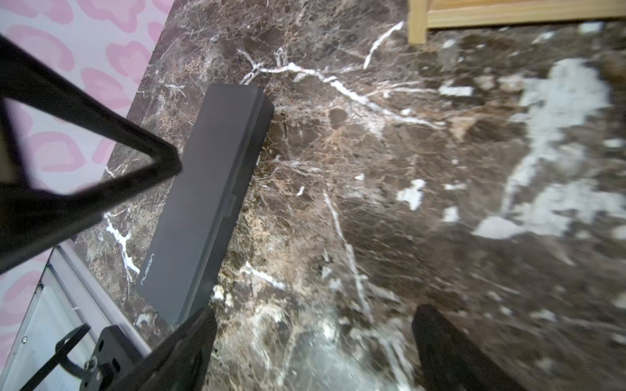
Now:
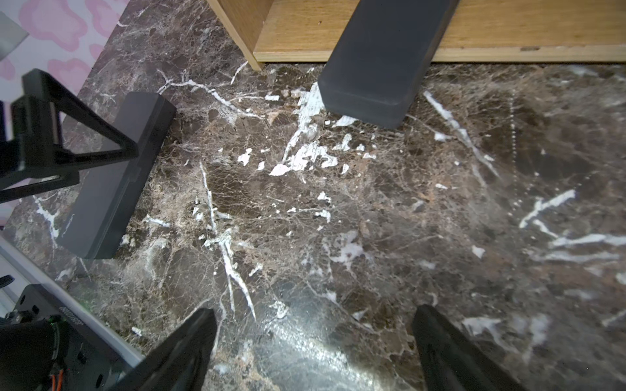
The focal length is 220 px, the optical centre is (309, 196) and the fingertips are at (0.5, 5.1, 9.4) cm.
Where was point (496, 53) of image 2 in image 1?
out of view
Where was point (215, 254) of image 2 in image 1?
[374, 359]
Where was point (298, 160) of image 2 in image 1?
[542, 214]
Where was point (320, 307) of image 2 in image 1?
out of view
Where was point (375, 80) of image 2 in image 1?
out of view
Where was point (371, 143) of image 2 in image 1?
out of view
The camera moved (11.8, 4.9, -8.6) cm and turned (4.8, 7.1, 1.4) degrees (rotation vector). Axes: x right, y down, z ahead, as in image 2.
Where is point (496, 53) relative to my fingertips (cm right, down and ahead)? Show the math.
Same point in image 1: out of view, so can't triangulate
Estimated depth ≈ 16.3 cm
Right of the camera ≈ 13.9 cm
Down from the camera ≈ -9.9 cm
Offset = (right, down, depth) - fingertips = (13.9, -9.9, 16.3) - (0.5, 5.1, 9.4) = (13.4, -15.0, 6.9) cm
Would closing now pinch that exact spot? no
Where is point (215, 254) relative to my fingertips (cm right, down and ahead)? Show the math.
Same point in image 1: (374, 359)
Lens distortion: small
With the camera's turn undone = (374, 359) rotated by (-4.8, -7.1, -1.4) degrees = (353, 382)
Shift in x = 353 - 215 = 138 px
Pixels from centre = 353 - 309 = 44 px
Depth = (focal length × move right - pixels from centre × move ahead) / shift = (220 × 11.8 - 44 × (-8.6)) / 138 = (2596 - (-378.4)) / 138 = 2974.4 / 138 = 21.6 cm
Right of the camera ≈ -9.3 cm
Down from the camera ≈ 5.4 cm
Offset = (right, down, depth) - fingertips = (-9.3, 5.4, 21.6) - (0.5, 5.1, 9.4) = (-9.8, 0.3, 12.2) cm
Would closing now pinch that exact spot? no
